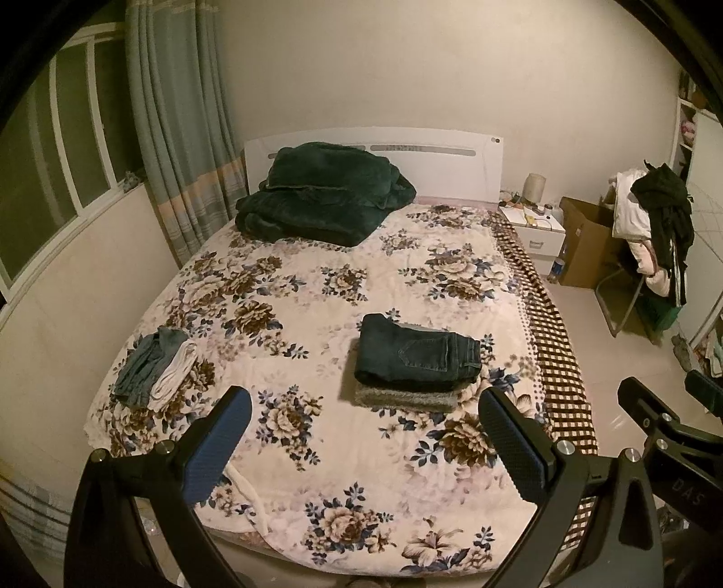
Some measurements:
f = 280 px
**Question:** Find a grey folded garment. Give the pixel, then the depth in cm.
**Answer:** (x=405, y=398), 65.0 cm

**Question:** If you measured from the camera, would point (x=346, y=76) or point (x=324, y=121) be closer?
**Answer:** point (x=346, y=76)

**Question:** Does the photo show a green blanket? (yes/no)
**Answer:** yes

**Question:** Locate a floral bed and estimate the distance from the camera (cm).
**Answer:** (x=316, y=281), 107.9 cm

